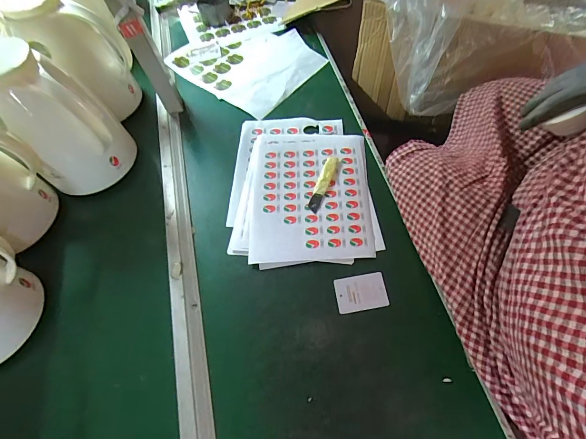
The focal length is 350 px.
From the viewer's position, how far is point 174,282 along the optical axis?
1.743 feet

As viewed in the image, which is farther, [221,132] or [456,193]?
[221,132]

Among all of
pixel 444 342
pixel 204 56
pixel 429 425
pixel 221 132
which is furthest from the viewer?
pixel 204 56

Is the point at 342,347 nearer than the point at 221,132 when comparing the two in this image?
Yes

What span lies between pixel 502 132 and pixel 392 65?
1.005ft

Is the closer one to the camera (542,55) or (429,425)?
(429,425)

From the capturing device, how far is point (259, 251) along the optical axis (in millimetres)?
526

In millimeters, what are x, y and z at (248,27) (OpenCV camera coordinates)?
(-104, -467, 865)

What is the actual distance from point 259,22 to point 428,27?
0.44 meters

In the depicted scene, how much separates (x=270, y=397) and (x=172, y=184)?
1.252ft

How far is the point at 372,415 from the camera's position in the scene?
0.41 metres

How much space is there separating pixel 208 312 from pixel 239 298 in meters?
0.04

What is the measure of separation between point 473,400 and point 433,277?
0.15 meters

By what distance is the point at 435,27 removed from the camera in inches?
24.54

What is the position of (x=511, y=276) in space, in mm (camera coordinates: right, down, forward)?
(205, 53, 310)

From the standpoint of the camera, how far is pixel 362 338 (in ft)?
1.49

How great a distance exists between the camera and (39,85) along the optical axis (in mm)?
484

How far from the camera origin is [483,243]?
42.4 centimetres

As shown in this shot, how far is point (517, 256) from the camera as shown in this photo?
30.8 cm

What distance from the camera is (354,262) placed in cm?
51.0

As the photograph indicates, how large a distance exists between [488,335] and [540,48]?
54.2 centimetres

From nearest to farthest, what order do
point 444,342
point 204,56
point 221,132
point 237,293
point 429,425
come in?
1. point 429,425
2. point 444,342
3. point 237,293
4. point 221,132
5. point 204,56

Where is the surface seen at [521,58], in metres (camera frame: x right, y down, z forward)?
(0.433, -0.305, 0.623)
